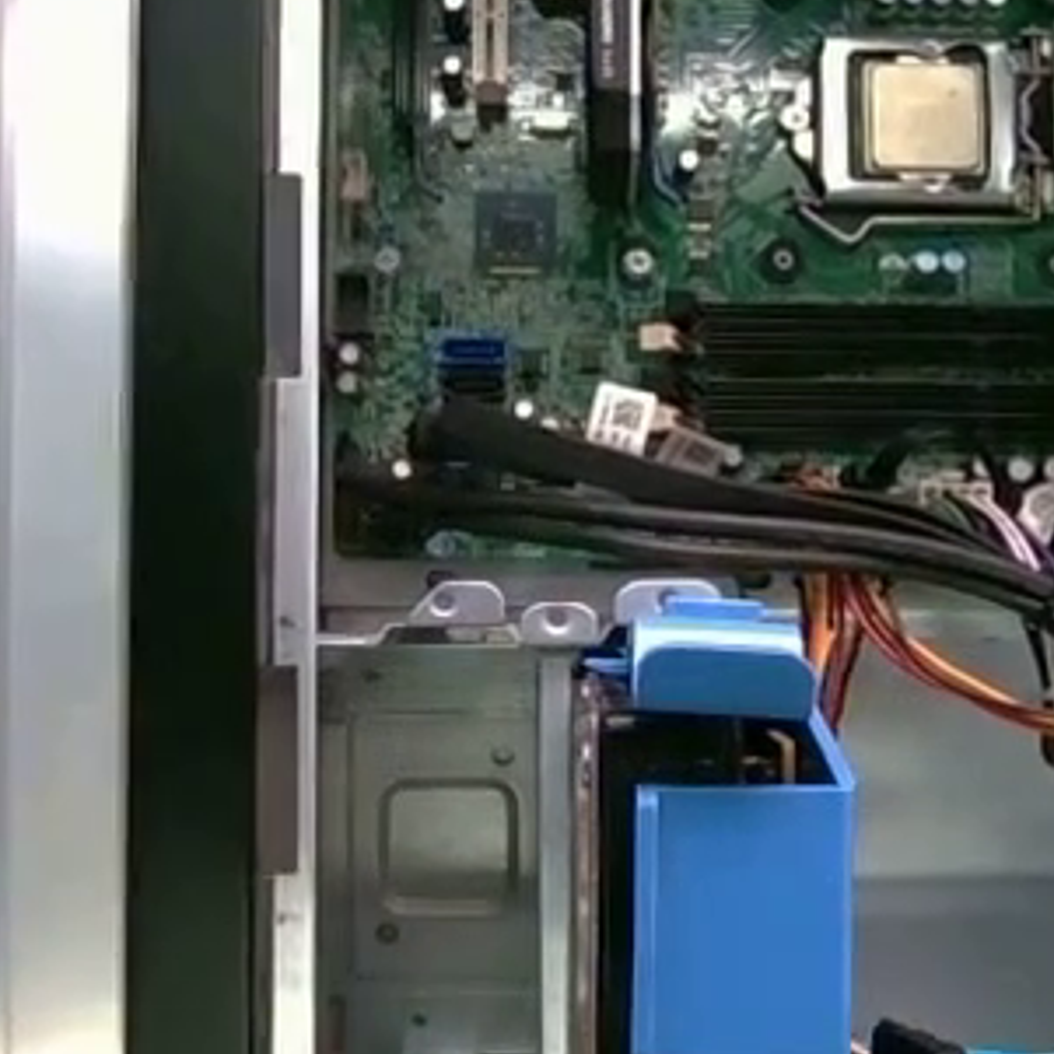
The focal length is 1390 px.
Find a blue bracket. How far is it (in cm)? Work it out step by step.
Location: (744, 919)
Endpoints: (635, 835), (852, 831)
Size in the image = √((852 − 635)² + (835 − 831)²) = 217 px
Actual size ≈ 1.9 cm
Distance from the camera = focal length × actual size / size in the image = 1390 × 1.9 / 217 = 12.2 cm
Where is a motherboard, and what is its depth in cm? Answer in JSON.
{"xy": [782, 68], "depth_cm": 37.1}
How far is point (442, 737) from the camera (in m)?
0.374
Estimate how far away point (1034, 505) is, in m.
0.356
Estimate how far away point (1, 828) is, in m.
0.373
